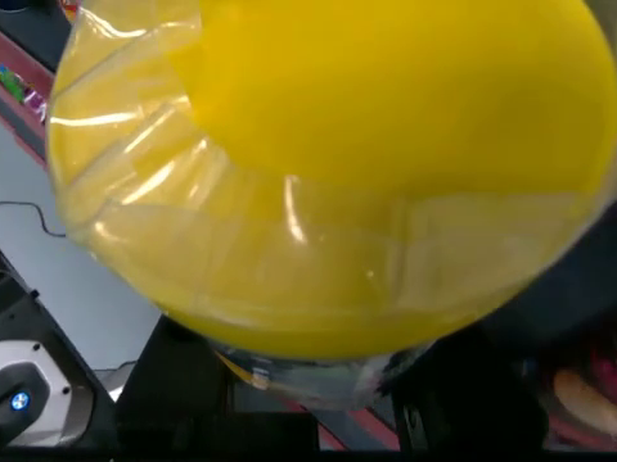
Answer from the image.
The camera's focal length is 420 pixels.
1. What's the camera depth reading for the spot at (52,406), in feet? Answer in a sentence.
Relative to the camera, the spot at (52,406) sits at a depth of 1.3 feet.
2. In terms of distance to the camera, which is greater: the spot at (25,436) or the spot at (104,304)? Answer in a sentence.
In this photo, of the spot at (25,436) and the spot at (104,304), the more distant one is the spot at (104,304).
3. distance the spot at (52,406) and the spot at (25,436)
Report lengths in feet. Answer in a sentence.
The estimated distance from the spot at (25,436) to the spot at (52,406) is 0.1 feet.
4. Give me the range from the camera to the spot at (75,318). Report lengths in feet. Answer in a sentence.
The spot at (75,318) has a depth from the camera of 4.2 feet.
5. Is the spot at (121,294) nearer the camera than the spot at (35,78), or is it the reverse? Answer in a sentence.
From the camera's viewpoint, the closer of the spot at (121,294) and the spot at (35,78) is the spot at (35,78).
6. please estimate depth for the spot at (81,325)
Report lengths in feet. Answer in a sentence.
In camera coordinates, the spot at (81,325) has a depth of 4.2 feet.
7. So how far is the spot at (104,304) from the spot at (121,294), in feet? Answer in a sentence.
The spot at (104,304) and the spot at (121,294) are 0.2 feet apart.
